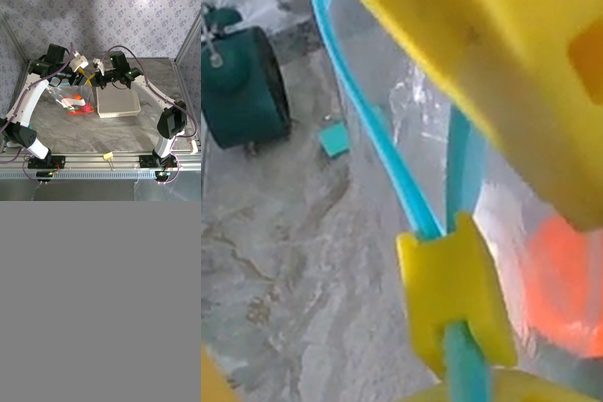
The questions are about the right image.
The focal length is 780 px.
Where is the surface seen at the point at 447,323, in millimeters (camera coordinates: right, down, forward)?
(5, 12, 78)

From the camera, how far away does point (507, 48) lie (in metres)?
0.058

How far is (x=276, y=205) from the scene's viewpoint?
568 millimetres

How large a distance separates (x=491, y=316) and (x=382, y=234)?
16.94 inches

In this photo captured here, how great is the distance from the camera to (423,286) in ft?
0.263

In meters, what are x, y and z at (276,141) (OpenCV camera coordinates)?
(-0.095, -0.047, 0.610)

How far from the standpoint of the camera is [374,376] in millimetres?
452

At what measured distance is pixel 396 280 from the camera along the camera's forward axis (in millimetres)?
483

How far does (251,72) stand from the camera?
0.557 m

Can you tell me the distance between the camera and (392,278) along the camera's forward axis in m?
0.485

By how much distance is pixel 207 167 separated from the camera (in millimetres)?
629

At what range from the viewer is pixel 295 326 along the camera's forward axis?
498 millimetres

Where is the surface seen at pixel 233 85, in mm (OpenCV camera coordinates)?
(-117, -82, 553)
